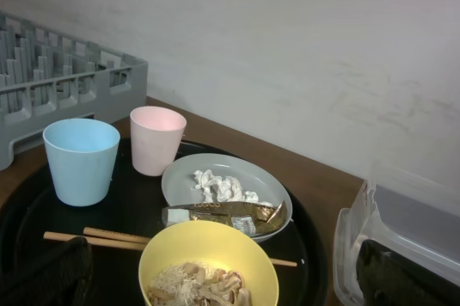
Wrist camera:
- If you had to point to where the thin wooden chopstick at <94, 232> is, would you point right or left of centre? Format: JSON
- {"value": "left"}
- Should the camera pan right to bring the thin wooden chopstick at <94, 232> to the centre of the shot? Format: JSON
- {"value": "no"}
